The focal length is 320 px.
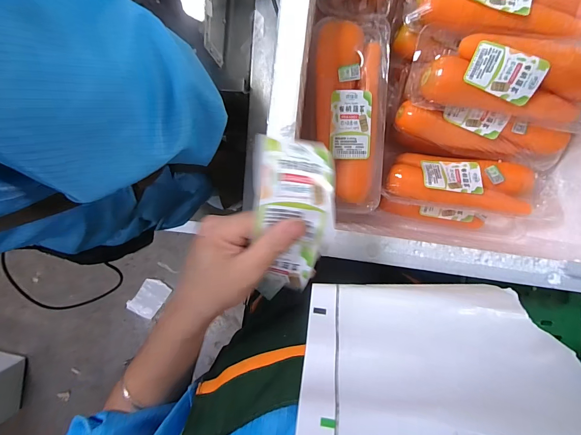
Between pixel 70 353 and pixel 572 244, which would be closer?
pixel 572 244

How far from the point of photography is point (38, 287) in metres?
1.547

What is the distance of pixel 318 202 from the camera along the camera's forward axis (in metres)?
0.233

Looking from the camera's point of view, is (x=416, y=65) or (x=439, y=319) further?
(x=416, y=65)

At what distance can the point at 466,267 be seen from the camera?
31.9cm

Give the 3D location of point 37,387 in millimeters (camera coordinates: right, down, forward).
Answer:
(-1223, 826, 1550)

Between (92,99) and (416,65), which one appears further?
(416,65)

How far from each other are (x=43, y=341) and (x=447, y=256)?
202.1 cm

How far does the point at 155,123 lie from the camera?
0.277 m

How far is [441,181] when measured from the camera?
1.404 feet

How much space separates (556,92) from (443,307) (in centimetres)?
39.5

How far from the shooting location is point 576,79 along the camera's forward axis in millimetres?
364

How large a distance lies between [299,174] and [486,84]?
0.929ft

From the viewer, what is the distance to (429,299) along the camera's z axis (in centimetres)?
13.7

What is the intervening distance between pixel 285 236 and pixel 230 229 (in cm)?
4.0

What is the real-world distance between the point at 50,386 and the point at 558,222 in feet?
6.648

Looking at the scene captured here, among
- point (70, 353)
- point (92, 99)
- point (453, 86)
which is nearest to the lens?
point (92, 99)

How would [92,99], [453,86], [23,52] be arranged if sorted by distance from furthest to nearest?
[453,86] > [92,99] > [23,52]

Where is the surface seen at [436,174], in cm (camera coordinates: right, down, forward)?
(19.9, -5.8, 43.5)

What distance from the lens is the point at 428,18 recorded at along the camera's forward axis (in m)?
0.391

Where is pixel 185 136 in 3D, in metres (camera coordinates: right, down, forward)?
(-0.098, -0.076, 0.301)

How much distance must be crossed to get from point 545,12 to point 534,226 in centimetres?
28.1

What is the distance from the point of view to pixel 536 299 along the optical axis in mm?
526
